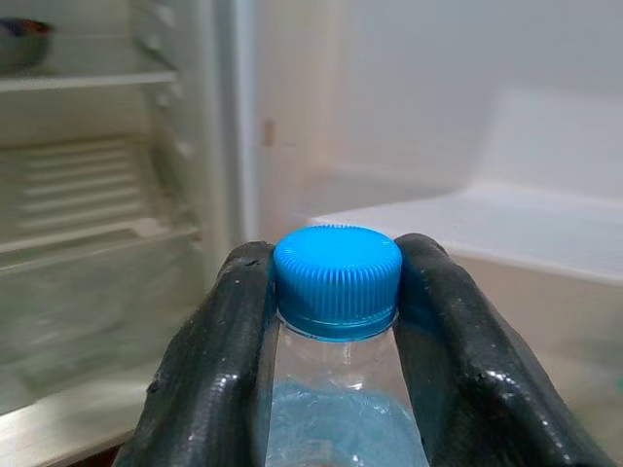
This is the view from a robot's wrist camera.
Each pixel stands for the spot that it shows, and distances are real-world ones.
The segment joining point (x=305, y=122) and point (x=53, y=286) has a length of 378 millimetres.
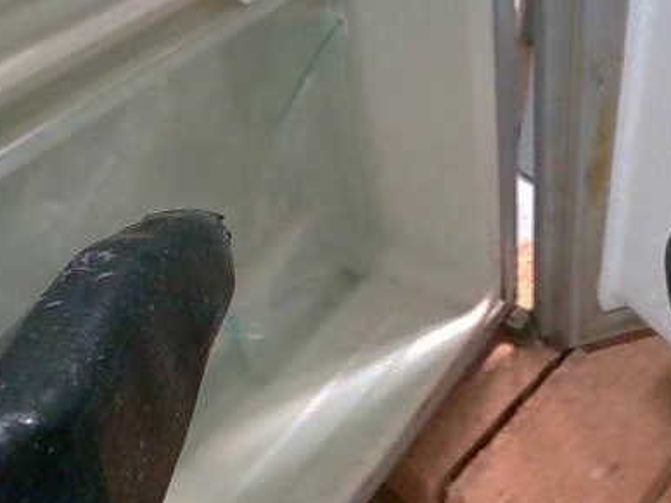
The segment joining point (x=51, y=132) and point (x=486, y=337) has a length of 307 millimetres.
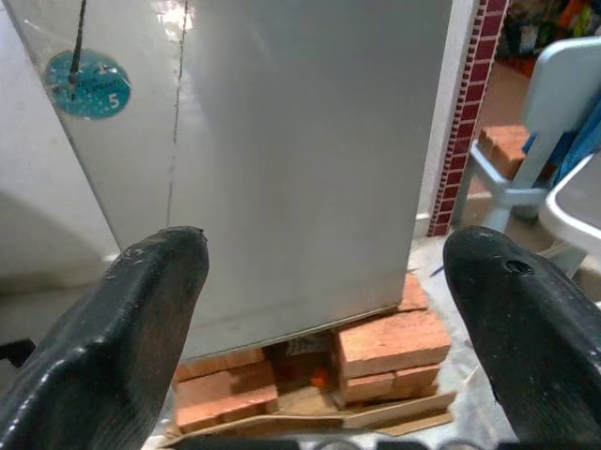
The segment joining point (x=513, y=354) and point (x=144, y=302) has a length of 70 millimetres.
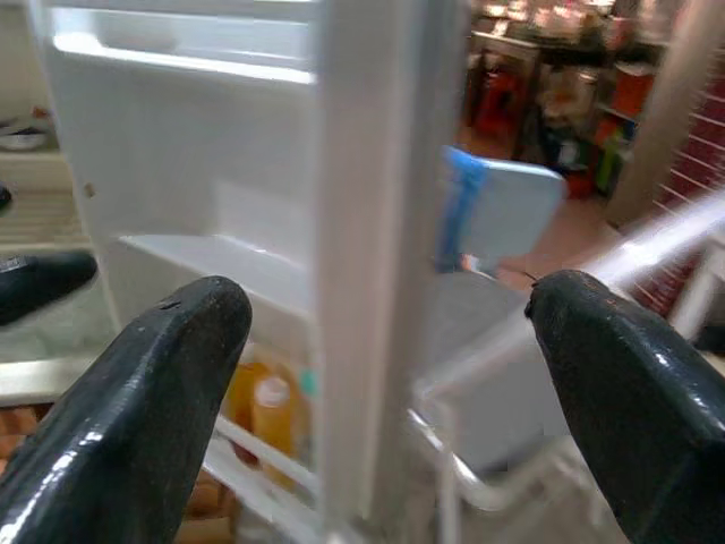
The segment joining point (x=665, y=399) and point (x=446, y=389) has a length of 474 millimetres.
